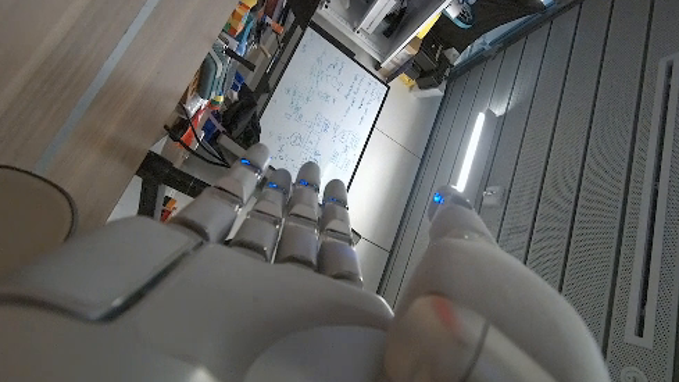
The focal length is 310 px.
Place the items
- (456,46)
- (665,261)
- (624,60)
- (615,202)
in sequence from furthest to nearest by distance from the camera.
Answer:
(456,46) → (624,60) → (615,202) → (665,261)

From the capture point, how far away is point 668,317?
100.4cm

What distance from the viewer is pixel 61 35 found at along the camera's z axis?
8.88 inches

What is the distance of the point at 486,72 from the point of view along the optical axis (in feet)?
8.471

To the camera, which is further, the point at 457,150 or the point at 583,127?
the point at 457,150

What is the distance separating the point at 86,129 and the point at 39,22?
13.5 cm

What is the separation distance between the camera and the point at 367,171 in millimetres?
2619

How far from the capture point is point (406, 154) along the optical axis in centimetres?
276.3

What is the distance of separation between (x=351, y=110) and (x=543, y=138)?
129.0 centimetres

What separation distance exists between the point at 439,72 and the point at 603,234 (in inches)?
66.31

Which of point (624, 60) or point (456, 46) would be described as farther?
point (456, 46)

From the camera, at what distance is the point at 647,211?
1187 millimetres

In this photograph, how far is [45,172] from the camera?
0.286 meters

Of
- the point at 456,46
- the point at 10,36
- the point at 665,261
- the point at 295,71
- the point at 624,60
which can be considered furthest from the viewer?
the point at 456,46

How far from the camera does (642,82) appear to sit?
1.425 metres

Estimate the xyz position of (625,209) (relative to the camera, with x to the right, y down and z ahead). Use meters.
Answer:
(1.242, 0.072, 1.260)

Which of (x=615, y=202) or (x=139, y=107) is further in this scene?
(x=615, y=202)

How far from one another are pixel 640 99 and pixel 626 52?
0.331 m

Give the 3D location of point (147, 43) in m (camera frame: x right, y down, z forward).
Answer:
(-0.205, -0.147, 0.345)

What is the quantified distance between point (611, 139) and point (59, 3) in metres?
1.962

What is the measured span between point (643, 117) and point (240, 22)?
5.771 feet

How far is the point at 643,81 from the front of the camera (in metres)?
1.417

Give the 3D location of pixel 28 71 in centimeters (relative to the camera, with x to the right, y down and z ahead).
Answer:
(-20.1, -7.2, 21.3)
